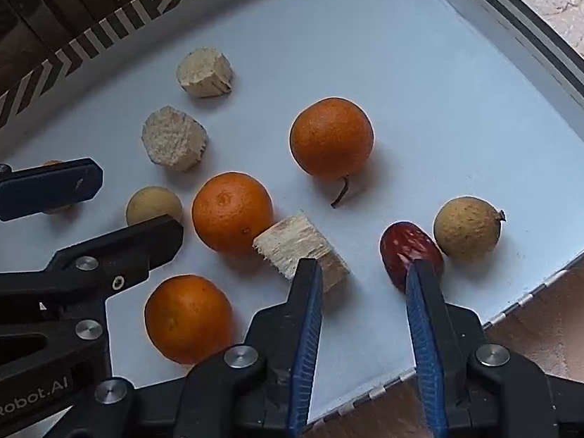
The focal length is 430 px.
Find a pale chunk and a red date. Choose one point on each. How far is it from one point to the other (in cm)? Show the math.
Pale chunk: pixel (292, 240), depth ≈ 14.1 cm
Red date: pixel (406, 243), depth ≈ 14.9 cm
Offset in the image plane ≈ 3.9 cm
Depth offset = 14.9 - 14.1 = 0.8 cm
Distance = sqrt(offset in the image plane^2 + depth offset^2) = sqrt(3.9^2 + 0.8^2) = 4.0 cm
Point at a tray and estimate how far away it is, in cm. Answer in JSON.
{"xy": [354, 1], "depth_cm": 23.0}
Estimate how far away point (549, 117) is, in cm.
18.2
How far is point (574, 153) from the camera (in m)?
0.17
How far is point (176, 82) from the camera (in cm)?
22.0
